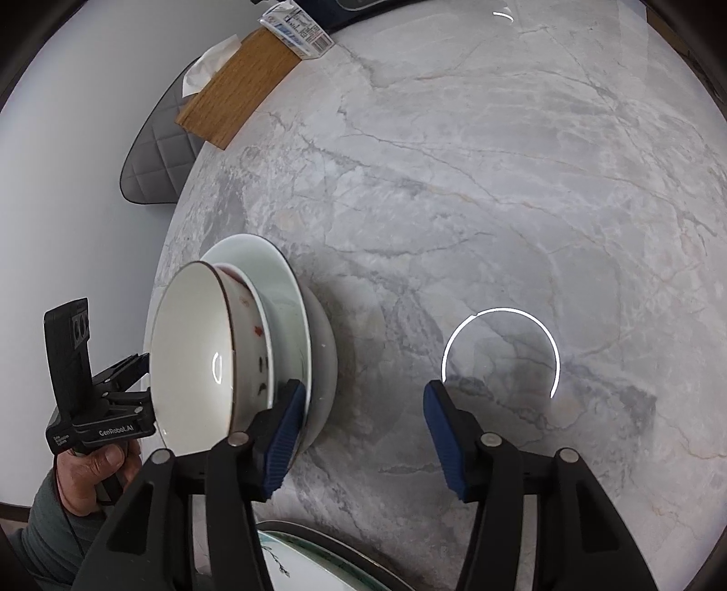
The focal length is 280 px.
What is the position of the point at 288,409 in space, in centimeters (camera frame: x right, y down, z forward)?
(-2.8, 3.5, 9.6)

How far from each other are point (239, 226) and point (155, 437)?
0.370 meters

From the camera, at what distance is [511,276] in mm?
127

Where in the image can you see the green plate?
(286,296)

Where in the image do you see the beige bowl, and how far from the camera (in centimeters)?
(191,355), 15.5 centimeters

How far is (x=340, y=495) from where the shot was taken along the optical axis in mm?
155

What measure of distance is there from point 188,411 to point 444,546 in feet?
0.586

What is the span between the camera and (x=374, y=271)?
6.57 inches

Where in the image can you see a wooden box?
[236,86]

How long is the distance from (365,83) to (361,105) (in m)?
0.038

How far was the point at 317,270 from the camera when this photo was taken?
7.47 inches

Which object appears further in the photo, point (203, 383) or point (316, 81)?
point (316, 81)

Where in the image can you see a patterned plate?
(317,568)

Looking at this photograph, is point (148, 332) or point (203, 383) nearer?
point (203, 383)

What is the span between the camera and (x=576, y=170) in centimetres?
11.0

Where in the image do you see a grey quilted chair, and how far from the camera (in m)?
(159,154), 0.503 m

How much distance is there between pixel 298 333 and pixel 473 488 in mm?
99

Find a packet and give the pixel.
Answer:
(298,30)

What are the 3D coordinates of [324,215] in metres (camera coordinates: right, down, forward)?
(-0.029, -0.073, 0.195)

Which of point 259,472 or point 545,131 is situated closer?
point 259,472

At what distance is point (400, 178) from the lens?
168 mm

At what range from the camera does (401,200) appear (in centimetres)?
16.5

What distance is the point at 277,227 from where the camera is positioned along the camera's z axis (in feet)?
0.722
